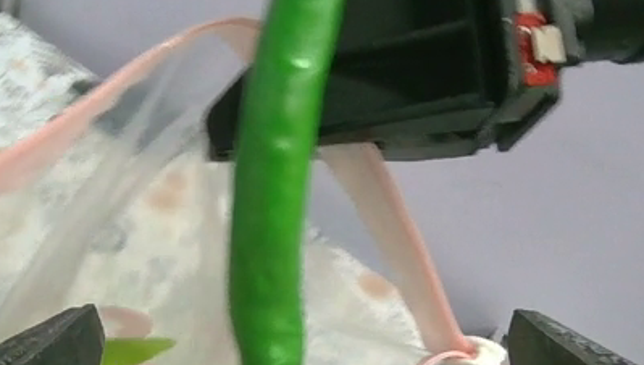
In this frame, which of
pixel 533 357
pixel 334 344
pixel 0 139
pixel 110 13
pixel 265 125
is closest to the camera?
pixel 533 357

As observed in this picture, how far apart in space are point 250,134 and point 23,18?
0.845 meters

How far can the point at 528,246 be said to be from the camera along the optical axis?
715 millimetres

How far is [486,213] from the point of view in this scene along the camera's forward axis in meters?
0.725

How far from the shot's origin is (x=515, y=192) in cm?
70.4

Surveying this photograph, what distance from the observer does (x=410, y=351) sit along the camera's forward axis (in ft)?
2.207

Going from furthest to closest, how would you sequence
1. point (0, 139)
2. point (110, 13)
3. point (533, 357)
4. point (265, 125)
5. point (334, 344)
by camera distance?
point (110, 13) → point (0, 139) → point (334, 344) → point (265, 125) → point (533, 357)

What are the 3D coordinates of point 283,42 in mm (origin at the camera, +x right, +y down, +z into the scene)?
(-10, -35, 179)

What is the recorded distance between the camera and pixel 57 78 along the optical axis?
2.666 feet

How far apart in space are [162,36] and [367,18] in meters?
0.679

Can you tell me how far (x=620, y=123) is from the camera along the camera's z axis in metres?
0.641

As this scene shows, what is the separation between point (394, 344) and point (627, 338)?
0.242 metres

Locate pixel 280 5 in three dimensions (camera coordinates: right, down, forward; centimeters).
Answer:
(-1.1, -4.5, 18.1)

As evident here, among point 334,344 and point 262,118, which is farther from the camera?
point 334,344

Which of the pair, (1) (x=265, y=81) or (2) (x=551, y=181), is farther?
(2) (x=551, y=181)

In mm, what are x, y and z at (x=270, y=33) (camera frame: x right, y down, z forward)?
(-13, -38, 182)

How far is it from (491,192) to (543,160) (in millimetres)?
63

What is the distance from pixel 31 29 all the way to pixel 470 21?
86.0cm

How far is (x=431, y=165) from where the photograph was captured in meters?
0.732

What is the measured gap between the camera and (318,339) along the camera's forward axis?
63.4cm

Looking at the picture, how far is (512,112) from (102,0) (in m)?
0.761

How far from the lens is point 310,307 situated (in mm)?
666

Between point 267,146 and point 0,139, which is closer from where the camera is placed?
point 267,146
